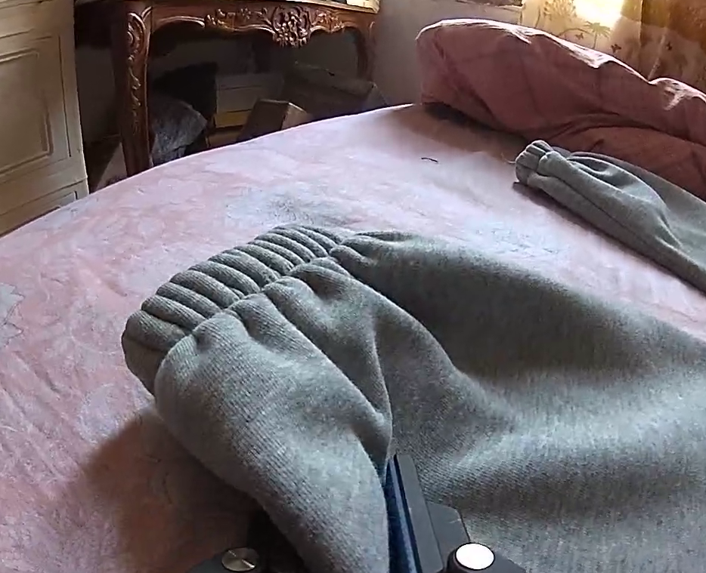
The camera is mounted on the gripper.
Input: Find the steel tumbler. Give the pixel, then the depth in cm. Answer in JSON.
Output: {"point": null, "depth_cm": null}
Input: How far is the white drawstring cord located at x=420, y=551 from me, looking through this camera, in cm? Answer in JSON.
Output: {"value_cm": null}
